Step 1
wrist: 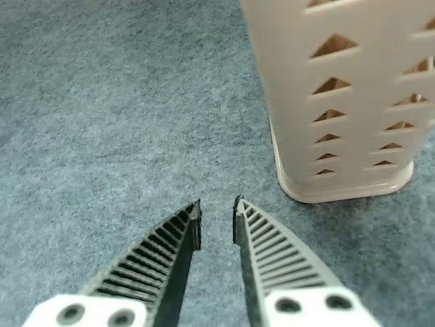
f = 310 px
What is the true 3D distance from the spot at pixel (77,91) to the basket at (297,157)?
~0.226 m

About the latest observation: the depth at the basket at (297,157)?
~0.140 m

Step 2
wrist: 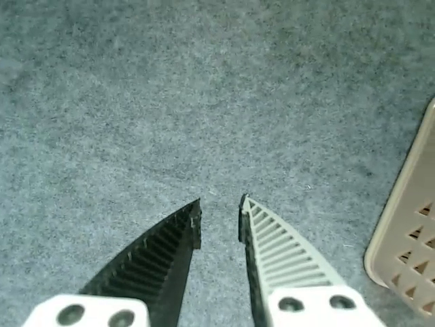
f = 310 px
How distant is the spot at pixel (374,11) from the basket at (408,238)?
~0.147 m

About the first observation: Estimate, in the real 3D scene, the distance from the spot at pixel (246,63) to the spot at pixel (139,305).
~0.206 m

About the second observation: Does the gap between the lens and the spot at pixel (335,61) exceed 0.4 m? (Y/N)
N

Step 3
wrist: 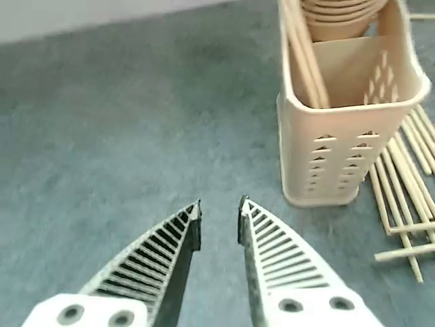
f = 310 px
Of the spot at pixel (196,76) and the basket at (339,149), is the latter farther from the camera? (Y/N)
N

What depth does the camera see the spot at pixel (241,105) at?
~0.369 m

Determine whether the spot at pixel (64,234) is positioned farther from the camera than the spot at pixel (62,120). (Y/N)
N

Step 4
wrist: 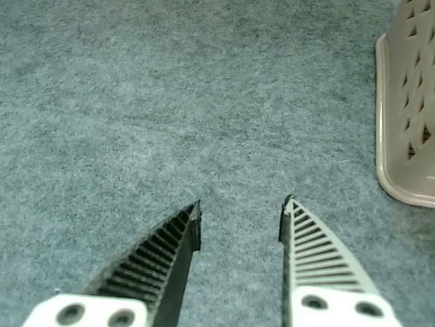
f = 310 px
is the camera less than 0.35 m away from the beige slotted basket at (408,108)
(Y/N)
Y

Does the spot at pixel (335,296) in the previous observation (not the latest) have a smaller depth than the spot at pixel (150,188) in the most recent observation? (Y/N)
Y

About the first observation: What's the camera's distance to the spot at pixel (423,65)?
~0.094 m

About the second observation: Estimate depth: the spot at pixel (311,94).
~0.210 m

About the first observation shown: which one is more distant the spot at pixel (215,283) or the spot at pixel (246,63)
The spot at pixel (246,63)

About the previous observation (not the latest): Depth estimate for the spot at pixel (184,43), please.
~0.431 m

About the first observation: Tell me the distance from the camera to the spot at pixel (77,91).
~0.282 m

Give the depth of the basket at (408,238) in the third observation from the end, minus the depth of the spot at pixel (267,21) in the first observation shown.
0.107 m

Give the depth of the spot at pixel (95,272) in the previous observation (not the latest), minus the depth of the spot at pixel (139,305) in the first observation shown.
0.239 m

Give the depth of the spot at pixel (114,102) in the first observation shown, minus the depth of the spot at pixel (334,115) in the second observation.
0.052 m

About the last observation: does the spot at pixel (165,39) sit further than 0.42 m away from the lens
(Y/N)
N

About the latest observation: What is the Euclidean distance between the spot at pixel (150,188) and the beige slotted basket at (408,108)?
~0.150 m

